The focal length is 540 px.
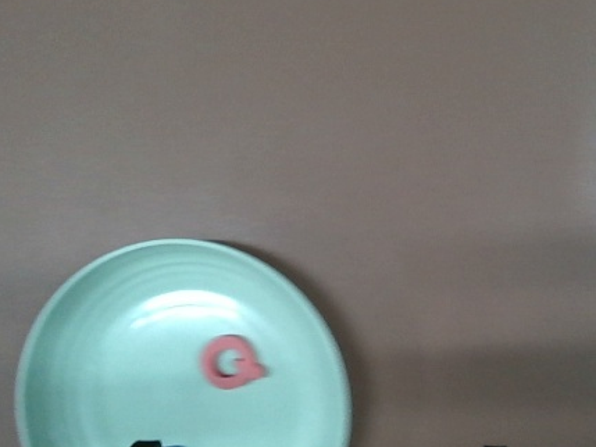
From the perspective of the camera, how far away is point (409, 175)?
327mm

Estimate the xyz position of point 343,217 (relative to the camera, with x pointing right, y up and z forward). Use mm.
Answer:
(29, 4, 333)

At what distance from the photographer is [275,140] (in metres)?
0.343

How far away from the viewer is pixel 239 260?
1.045ft

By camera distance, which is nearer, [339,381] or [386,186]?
[339,381]

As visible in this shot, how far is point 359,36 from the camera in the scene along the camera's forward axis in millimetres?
338

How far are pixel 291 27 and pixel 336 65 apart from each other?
1.49 inches

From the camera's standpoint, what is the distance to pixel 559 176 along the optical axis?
1.022 feet

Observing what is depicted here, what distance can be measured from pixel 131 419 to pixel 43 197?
0.504ft

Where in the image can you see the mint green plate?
(75, 346)

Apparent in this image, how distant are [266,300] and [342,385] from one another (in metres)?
0.069

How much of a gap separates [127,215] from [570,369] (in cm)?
29.2

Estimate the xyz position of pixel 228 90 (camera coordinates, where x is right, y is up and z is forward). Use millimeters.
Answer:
(-42, 82, 350)

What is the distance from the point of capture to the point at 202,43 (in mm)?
355

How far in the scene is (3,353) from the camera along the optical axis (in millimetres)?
367

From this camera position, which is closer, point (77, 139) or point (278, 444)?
point (278, 444)

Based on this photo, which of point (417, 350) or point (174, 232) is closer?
point (417, 350)

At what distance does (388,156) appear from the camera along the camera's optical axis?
0.330 meters
